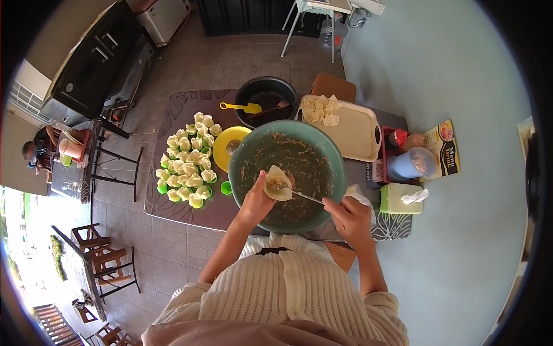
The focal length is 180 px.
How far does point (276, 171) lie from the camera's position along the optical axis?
1.248 feet

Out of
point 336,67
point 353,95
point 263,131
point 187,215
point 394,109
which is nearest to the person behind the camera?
point 263,131

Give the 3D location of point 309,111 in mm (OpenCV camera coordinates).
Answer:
(158, -265, 662)

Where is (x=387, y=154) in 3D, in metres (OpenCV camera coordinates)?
(0.514, -0.104, 0.644)

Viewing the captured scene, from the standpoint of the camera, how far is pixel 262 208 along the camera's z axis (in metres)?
0.376

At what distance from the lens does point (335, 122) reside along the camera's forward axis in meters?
0.655

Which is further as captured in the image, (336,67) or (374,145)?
(336,67)

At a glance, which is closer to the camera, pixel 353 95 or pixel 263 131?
pixel 263 131

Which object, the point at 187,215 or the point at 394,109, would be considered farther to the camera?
the point at 394,109

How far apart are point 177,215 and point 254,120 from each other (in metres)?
0.491

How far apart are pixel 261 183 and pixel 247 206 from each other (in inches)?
2.14

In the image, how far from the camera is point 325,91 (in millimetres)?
974

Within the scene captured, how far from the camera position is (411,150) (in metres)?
0.474

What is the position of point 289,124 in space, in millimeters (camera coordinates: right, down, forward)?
(62, -170, 547)

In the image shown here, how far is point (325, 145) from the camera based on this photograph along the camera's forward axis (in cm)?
55.2

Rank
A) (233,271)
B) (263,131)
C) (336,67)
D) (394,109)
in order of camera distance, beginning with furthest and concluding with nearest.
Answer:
(336,67)
(394,109)
(263,131)
(233,271)

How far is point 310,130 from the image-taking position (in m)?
0.553

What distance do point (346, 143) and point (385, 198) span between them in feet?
0.901

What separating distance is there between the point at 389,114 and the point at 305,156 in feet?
1.644

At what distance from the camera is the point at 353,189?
61.8 cm

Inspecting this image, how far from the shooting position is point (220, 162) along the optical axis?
67.3 centimetres

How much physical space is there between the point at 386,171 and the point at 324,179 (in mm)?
296

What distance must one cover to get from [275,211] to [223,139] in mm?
340
